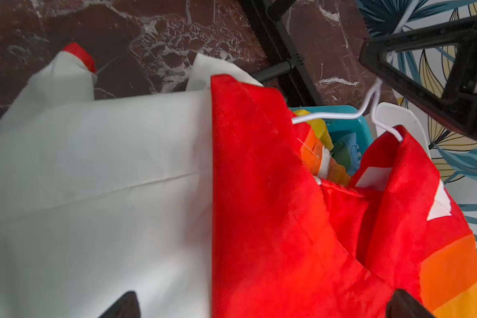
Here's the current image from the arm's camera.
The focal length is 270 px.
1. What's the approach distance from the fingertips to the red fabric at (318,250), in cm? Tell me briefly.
5.7 centimeters forward.
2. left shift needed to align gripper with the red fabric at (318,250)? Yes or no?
no
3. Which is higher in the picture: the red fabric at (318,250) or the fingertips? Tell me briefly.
The red fabric at (318,250) is higher in the picture.
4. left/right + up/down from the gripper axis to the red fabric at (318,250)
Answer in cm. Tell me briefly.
Shift 3.2 centimeters right and 3.7 centimeters down.
